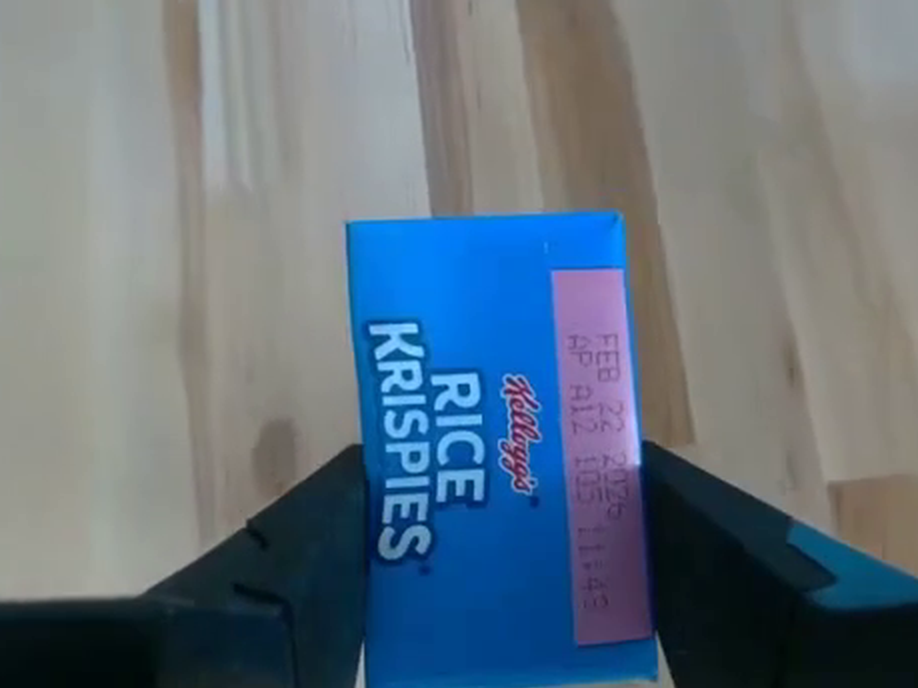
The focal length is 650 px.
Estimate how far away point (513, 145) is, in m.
0.26
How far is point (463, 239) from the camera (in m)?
0.10
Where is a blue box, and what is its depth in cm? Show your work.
Pixel: (489, 309)
Edge pixels: (367, 461), (638, 449)
Size in the image = sqrt((638 - 367)^2 + (461 - 449)^2) = 271 px
Physical size: about 4.0 cm
Depth = focal length * physical size / size in the image = 650 * 4.0 / 271 = 9.6 cm
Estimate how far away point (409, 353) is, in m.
0.10
